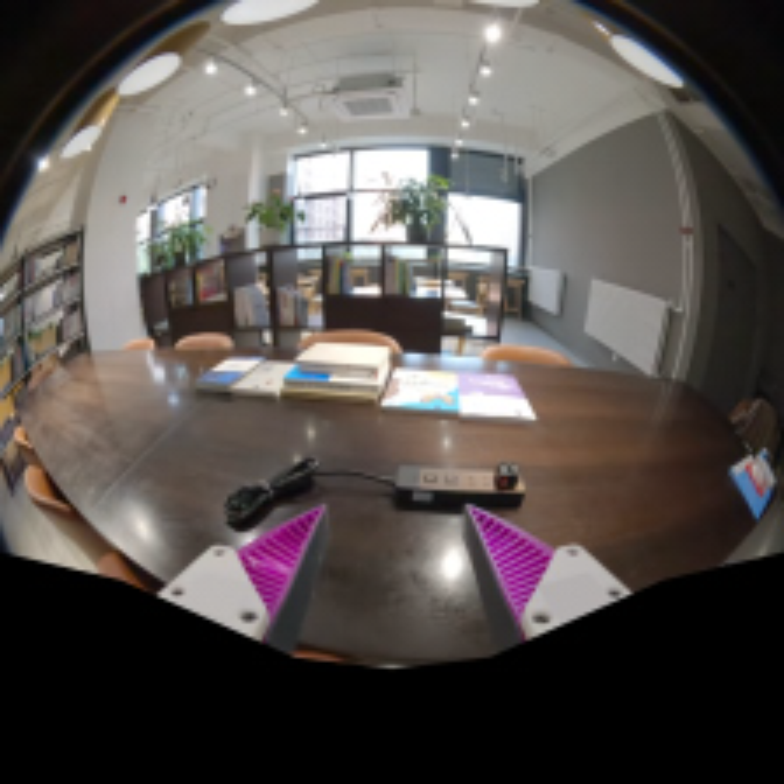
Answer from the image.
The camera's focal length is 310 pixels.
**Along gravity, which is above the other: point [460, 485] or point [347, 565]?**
The one that's higher is point [460, 485].

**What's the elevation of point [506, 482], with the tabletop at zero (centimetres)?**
Point [506, 482] is 4.3 cm above the tabletop.

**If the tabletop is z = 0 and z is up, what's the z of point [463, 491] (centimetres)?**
Relative to the tabletop, the height of point [463, 491] is 3.1 cm.

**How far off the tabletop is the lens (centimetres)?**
The lens's height over the tabletop is 37.0 cm.

